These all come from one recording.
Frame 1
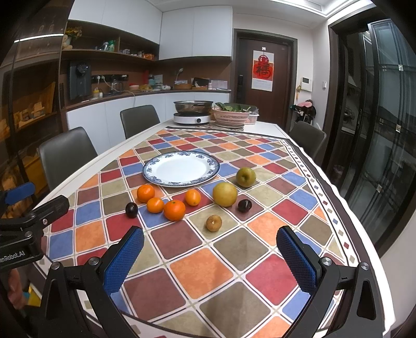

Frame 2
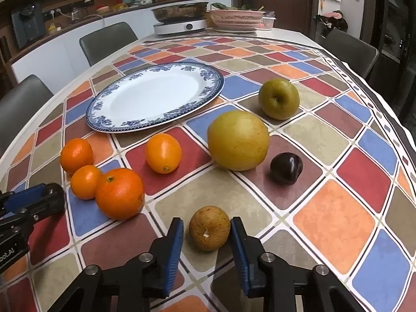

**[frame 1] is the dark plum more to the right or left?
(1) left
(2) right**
1

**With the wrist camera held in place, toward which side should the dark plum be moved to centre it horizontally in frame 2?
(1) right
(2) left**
2

